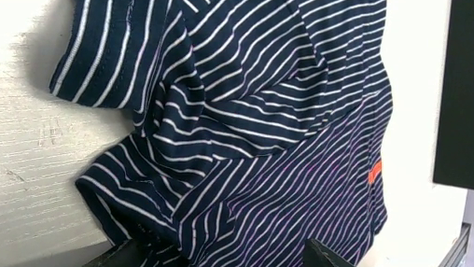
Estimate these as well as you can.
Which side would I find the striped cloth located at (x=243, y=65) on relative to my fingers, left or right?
right
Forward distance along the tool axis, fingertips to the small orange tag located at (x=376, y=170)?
roughly 0.146 metres
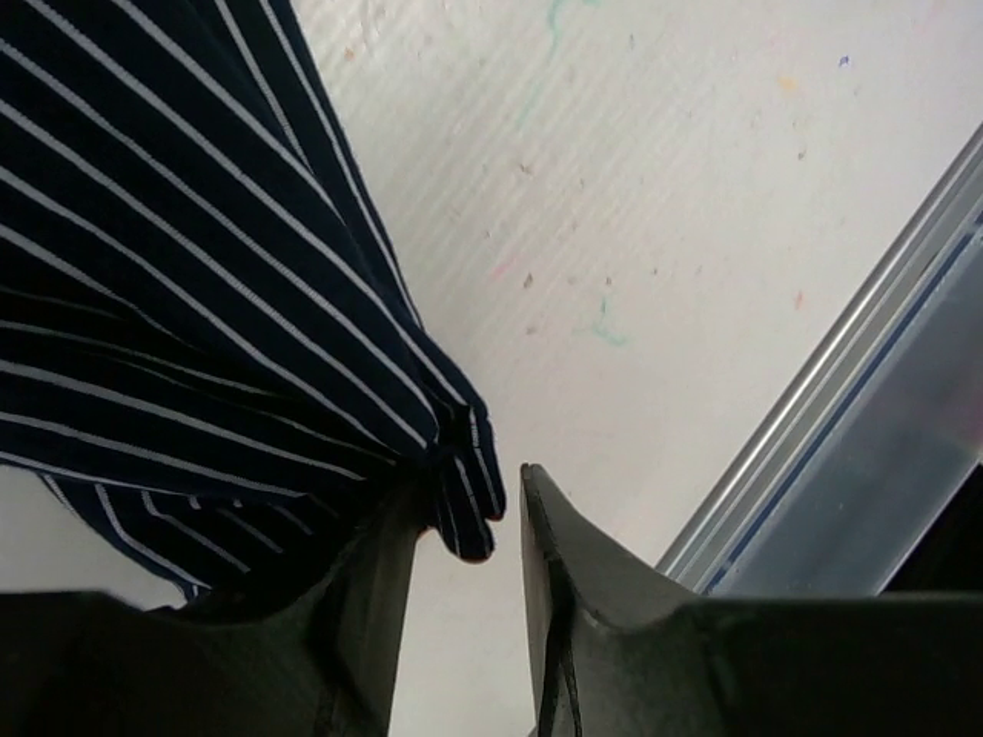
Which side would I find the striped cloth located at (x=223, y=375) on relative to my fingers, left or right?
left
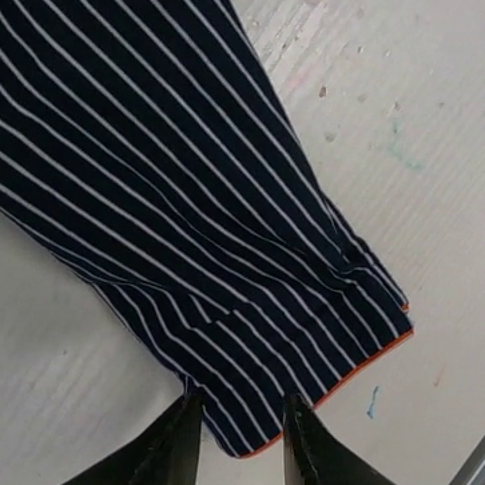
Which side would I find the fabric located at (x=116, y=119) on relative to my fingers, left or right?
left
